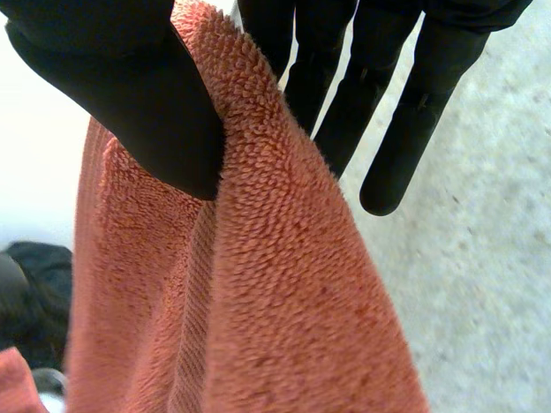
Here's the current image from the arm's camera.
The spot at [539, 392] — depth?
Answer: The camera is 20.0 in from the spot at [539, 392].
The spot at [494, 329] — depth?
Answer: The camera is 21.5 in from the spot at [494, 329].
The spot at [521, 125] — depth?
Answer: The camera is 22.2 in from the spot at [521, 125].
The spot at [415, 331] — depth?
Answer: The camera is 23.9 in from the spot at [415, 331].
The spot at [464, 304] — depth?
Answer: The camera is 22.6 in from the spot at [464, 304].
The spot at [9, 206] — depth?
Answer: The camera is 24.1 in from the spot at [9, 206].
